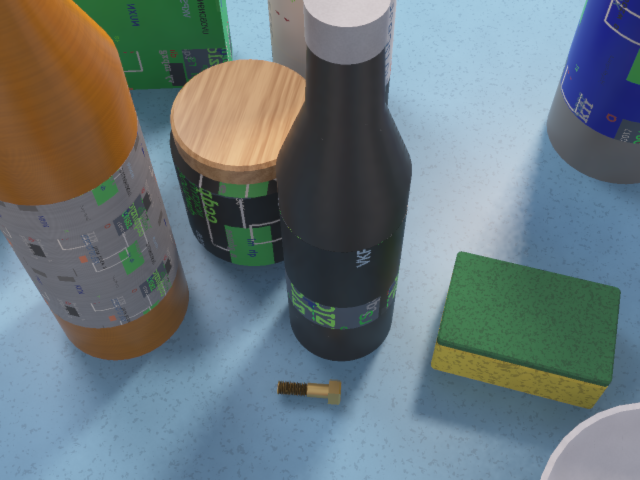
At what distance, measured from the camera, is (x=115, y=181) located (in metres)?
0.340

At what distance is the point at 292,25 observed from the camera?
1.479 ft

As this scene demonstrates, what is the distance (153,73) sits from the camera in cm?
55.4

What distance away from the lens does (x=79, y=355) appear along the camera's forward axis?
0.455 metres

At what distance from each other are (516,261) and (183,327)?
0.203m

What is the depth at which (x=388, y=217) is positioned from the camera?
34.4cm

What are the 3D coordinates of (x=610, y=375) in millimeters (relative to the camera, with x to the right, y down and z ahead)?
(147, 68, 404)

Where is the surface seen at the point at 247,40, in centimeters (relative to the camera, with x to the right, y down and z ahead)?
(-5.4, -14.8, 59.3)

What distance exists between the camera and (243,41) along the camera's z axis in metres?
0.593

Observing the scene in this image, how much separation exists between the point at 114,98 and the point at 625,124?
1.000ft

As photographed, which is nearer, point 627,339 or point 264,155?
point 264,155

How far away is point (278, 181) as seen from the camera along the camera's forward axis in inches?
13.65

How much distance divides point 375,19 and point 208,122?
17.5 centimetres

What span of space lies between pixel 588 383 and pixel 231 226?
20.6 cm

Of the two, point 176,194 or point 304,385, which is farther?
point 176,194

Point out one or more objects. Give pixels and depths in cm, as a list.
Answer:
- bolt (313,390): 43.1 cm
- sponge (528,330): 41.9 cm

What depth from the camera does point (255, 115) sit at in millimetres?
426

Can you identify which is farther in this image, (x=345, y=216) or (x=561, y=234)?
(x=561, y=234)
